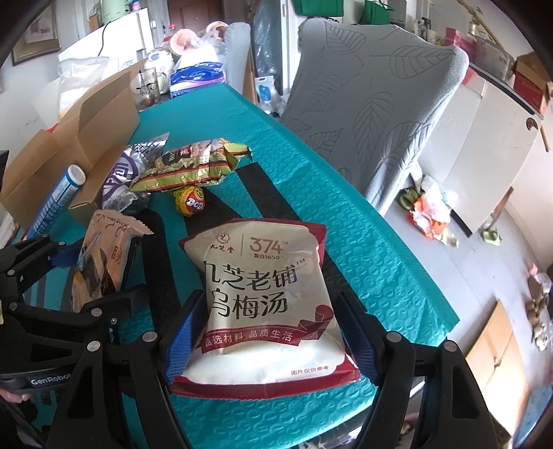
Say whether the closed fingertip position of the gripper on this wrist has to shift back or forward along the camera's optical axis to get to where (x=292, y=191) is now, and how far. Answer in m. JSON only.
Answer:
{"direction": "forward", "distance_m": 0.050}

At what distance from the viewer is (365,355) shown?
0.07 m

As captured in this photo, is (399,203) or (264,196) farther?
(399,203)

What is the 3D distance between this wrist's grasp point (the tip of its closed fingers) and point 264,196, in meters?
0.09

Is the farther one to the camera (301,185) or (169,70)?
(169,70)

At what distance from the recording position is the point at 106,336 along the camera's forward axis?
0.253ft

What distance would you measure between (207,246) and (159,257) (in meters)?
0.07

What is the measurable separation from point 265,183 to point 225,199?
1.50 inches

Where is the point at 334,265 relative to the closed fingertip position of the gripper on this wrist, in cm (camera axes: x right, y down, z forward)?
(3.9, -1.7, 0.2)

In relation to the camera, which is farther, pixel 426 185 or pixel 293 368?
pixel 426 185

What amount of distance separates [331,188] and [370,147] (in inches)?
8.63

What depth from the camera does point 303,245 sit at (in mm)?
115

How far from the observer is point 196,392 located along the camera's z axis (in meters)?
0.08

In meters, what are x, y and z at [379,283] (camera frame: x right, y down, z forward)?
(0.067, 0.030, 0.119)

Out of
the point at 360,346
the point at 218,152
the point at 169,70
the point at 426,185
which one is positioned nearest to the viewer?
the point at 360,346

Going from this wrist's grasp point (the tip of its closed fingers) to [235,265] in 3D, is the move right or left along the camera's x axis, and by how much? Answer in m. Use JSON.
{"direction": "left", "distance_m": 0.020}

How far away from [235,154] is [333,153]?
0.976 ft

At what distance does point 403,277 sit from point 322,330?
0.249ft

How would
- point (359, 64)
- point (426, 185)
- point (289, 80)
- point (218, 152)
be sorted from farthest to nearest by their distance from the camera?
point (289, 80)
point (426, 185)
point (359, 64)
point (218, 152)

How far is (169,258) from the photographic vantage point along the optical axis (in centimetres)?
14.9

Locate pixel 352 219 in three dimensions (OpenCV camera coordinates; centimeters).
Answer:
(6.1, -1.2, 15.2)

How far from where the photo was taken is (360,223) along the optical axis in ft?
0.49

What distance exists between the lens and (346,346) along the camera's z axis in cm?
8.5

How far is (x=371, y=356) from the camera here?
6.4cm

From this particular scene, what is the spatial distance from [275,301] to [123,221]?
109 mm

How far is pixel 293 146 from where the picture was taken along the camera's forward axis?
221 millimetres

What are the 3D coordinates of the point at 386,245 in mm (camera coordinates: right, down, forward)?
(81, 7, 135)
